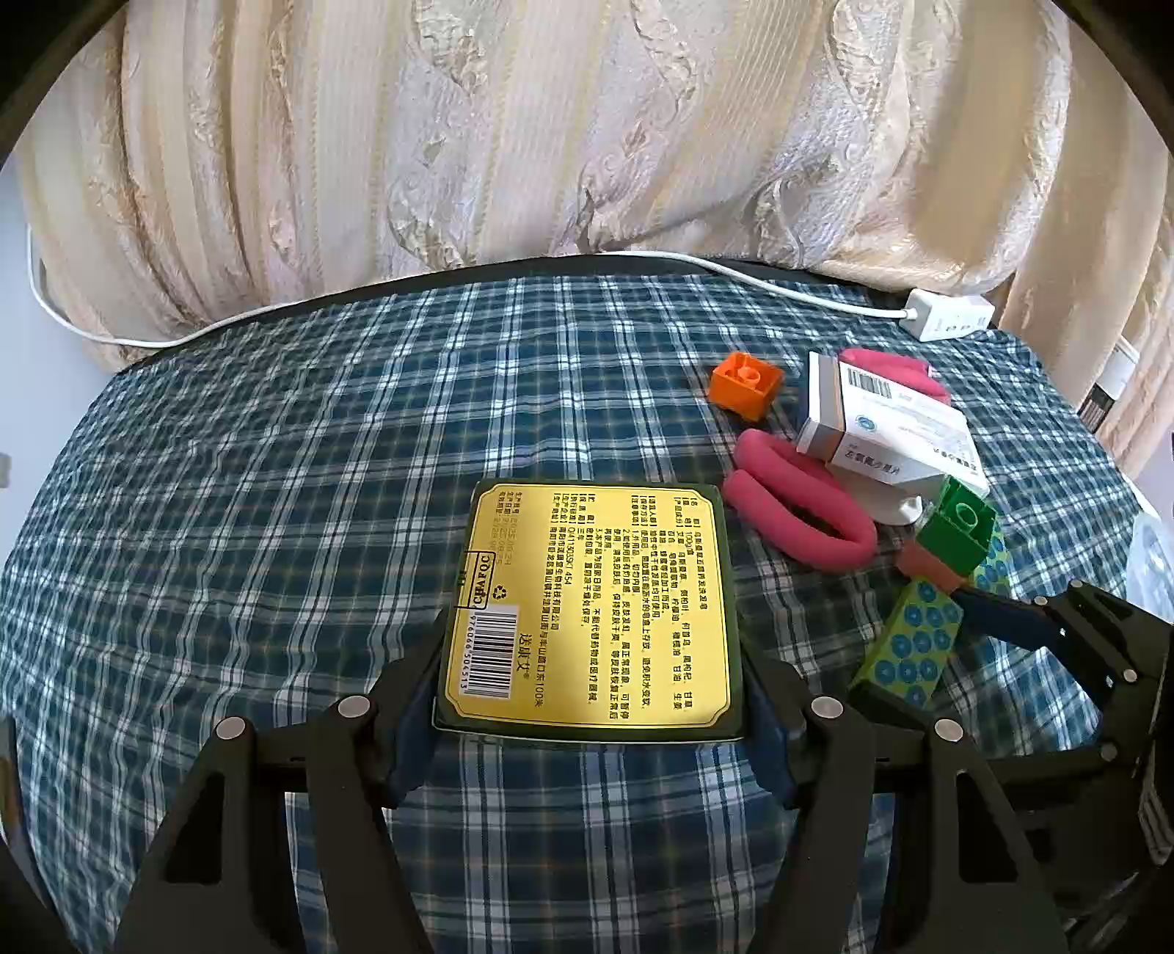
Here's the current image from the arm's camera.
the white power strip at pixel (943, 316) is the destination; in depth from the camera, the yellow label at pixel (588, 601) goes farther
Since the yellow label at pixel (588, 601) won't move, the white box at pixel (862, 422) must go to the left in the image to meet it.
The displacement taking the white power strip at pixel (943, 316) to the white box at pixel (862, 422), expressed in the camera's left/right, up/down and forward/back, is 218 mm to the left, 140 mm down and 134 mm back.
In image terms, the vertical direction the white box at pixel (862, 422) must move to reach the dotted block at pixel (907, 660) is down.
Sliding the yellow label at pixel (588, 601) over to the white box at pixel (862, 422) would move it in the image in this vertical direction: up.
